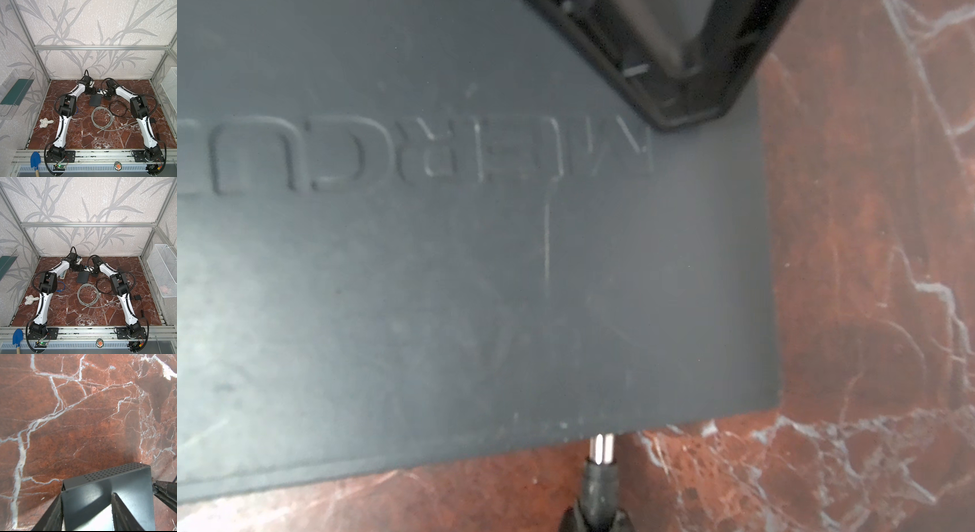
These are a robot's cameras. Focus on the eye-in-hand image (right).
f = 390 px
In the wrist camera's image, what's the vertical gap between the plug at pixel [602, 461] and the gripper's pointing direction?
=> up by 18 mm
How much left-right adjustment before the fingers are lined up with the plug at pixel [602, 461]?
=> right by 4 mm
